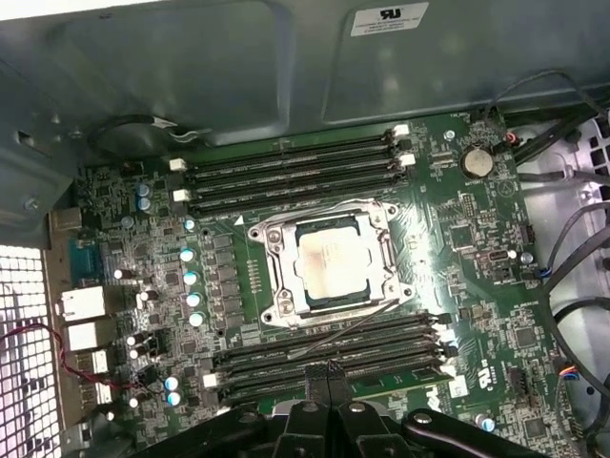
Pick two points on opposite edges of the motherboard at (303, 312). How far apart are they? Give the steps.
Physical span ≈ 29.9 cm
Edge pixels: (71, 345), (538, 280)
Apparent span = sqrt((538 - 71)^2 + (345 - 280)^2) = 472 px
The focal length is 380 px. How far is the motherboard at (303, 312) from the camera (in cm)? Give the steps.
Depth = focal length * physical span / apparent span = 380 * 29.9 / 472 = 24.1 cm
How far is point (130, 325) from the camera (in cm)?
24.2
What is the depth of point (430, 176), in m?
0.264
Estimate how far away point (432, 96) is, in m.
0.242
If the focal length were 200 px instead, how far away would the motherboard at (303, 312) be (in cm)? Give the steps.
Depth = focal length * physical span / apparent span = 200 * 29.9 / 472 = 12.7 cm
